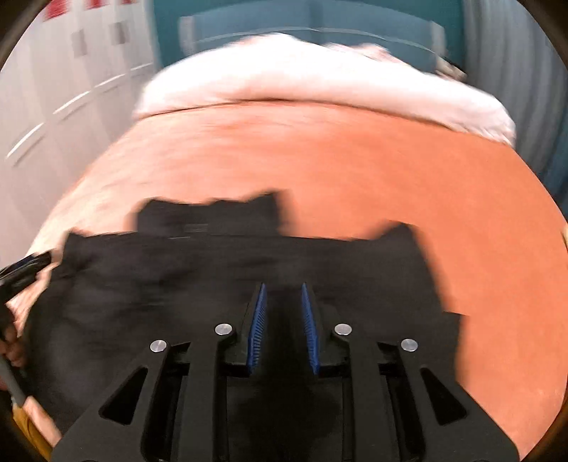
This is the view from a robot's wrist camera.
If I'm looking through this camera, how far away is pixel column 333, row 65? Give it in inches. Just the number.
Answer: 20.1
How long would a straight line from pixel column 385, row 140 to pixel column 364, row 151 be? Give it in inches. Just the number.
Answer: 3.6
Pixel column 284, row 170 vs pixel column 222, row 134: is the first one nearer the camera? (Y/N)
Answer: Y.
